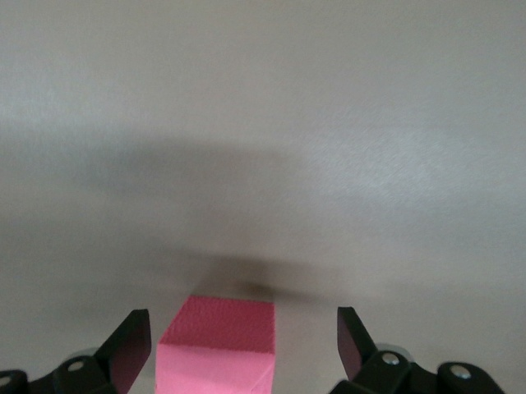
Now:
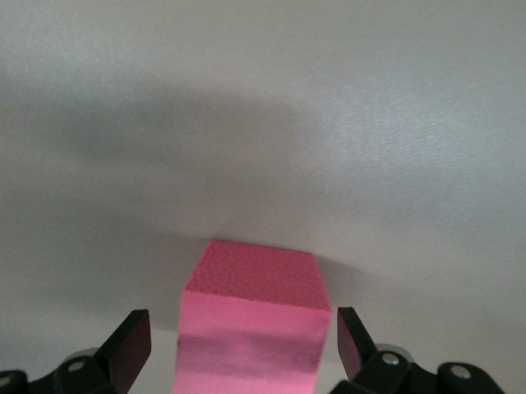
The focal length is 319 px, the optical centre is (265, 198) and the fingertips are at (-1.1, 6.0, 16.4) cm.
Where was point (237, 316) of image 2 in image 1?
[201, 361]
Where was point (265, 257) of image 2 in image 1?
[231, 309]
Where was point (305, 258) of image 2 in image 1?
[266, 308]
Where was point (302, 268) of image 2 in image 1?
[260, 317]
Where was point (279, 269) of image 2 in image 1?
[240, 320]
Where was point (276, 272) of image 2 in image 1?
[237, 322]
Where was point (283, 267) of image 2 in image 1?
[245, 317]
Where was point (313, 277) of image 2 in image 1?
[268, 325]
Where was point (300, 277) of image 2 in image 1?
[256, 325]
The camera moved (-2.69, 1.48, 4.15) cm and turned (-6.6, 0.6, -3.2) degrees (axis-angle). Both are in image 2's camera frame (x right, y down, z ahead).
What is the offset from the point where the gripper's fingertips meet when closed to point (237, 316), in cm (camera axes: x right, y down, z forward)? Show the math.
Match in image 1: (201, 361)
Lens distortion: small
With the camera's turn undone = (201, 361) rotated by (6.6, -0.6, 3.2) degrees = (193, 314)
Disparity in x = 193 − 237 = -44 px
Pixels from centre = 193 − 265 = -72 px
Depth = (focal length × move right − pixels from centre × move ahead) ÷ disparity = (319 × (-2.69) − (-72) × 4.15) ÷ (-44) = (-858.11 − (-298.8)) ÷ (-44) = -559.31 ÷ (-44) = 12.7 cm
Right of the camera = (x − centre x) × depth ÷ focal length = (237 − 265) × 12.7 ÷ 319 = -1.1 cm
Down from the camera = (y − centre y) × depth ÷ focal length = (316 − 198) × 12.7 ÷ 319 = 4.7 cm
Offset = (right, down, depth) − fingertips = (-1.1, 4.7, 12.7) − (-1.1, 6.0, 16.4) = (0.0, -1.3, -3.7) cm
Would the fingertips close on that exact spot? maybe
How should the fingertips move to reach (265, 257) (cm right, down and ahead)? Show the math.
Match in image 1: (231, 309)
Lens distortion: small
With the camera's turn undone = (231, 309) rotated by (6.6, -0.6, 3.2) degrees = (224, 267)
Disparity in x = 224 − 265 = -41 px
Pixels from centre = 224 − 265 = -41 px
Depth = (focal length × move right − pixels from centre × move ahead) ÷ disparity = (319 × (-2.69) − (-41) × 4.15) ÷ (-41) = (-858.11 − (-170.15)) ÷ (-41) = -687.96 ÷ (-41) = 16.8 cm
Right of the camera = (x − centre x) × depth ÷ focal length = (265 − 265) × 16.8 ÷ 319 = 0.0 cm
Down from the camera = (y − centre y) × depth ÷ focal length = (257 − 198) × 16.8 ÷ 319 = 3.1 cm
Offset = (right, down, depth) − fingertips = (0.0, 3.1, 16.8) − (-1.1, 6.0, 16.4) = (1.1, -2.9, 0.4) cm
Would the fingertips close on that exact spot? no
